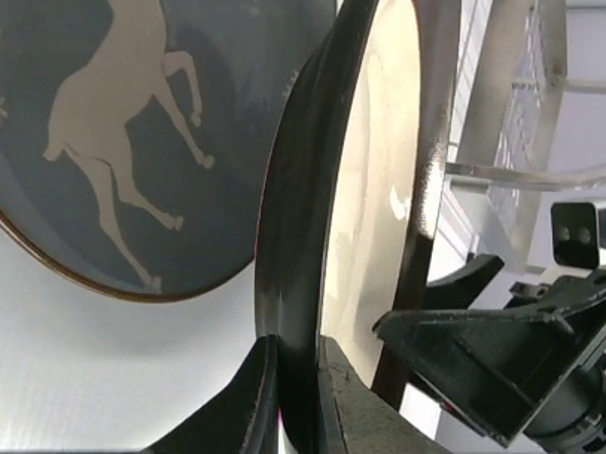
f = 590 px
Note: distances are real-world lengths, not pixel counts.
pixel (188, 390) → pixel (442, 240) length ... 445 millimeters
pixel (246, 182) z-depth ... 270 millimeters
which nearer pixel (442, 240) or pixel (256, 69) ... pixel (256, 69)
depth of pixel (34, 265) ... 189 millimeters
